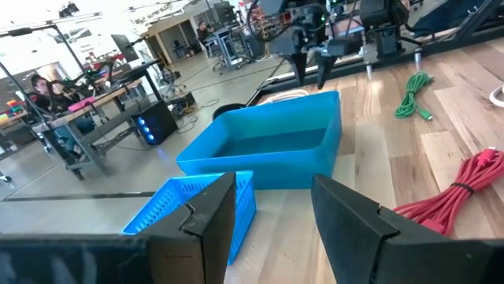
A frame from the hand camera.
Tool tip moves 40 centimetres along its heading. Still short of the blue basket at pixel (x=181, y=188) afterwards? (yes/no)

no

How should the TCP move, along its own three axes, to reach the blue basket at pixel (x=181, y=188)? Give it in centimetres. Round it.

12 centimetres to the left, 14 centimetres down and 24 centimetres forward

